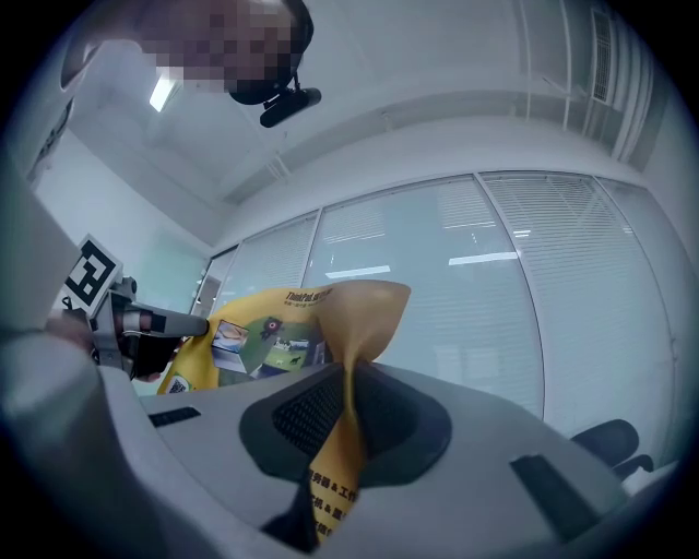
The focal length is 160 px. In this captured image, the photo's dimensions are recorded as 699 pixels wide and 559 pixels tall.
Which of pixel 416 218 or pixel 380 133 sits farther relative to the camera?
pixel 380 133

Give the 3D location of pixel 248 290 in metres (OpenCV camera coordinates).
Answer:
(-0.734, 0.074, 1.080)

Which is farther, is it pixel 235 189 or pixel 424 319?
pixel 235 189

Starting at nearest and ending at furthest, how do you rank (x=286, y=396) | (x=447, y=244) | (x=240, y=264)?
(x=286, y=396)
(x=447, y=244)
(x=240, y=264)

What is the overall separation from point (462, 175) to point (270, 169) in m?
2.208

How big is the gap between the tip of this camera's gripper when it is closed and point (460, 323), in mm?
541

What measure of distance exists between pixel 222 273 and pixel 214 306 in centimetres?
58.1

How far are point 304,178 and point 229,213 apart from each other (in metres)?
1.691

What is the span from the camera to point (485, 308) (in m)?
0.468

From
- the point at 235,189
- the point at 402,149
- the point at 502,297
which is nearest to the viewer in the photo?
the point at 502,297

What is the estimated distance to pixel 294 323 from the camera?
14.2 centimetres

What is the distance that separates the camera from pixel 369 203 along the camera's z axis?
0.957m

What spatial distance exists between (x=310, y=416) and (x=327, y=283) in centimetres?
74.0

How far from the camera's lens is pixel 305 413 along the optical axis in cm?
6.6

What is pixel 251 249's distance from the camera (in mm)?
1367

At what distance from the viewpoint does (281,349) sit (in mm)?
137

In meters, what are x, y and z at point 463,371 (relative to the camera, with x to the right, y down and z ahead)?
(0.352, 0.283, 0.418)

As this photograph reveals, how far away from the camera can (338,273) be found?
0.801 m

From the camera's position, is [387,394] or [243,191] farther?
[243,191]

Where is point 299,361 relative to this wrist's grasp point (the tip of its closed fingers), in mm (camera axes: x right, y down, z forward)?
(-37, 17, 24)

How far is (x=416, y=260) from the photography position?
2.165 feet

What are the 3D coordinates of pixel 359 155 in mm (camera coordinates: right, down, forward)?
(89, -1193, 1354)

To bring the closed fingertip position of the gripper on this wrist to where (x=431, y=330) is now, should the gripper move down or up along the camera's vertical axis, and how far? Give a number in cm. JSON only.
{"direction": "down", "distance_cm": 11.6}

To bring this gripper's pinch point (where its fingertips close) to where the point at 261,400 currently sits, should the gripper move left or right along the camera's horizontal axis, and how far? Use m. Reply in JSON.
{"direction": "left", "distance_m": 0.030}

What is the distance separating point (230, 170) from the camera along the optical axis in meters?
1.816

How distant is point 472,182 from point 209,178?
3.276 m

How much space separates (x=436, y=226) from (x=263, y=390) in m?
0.821
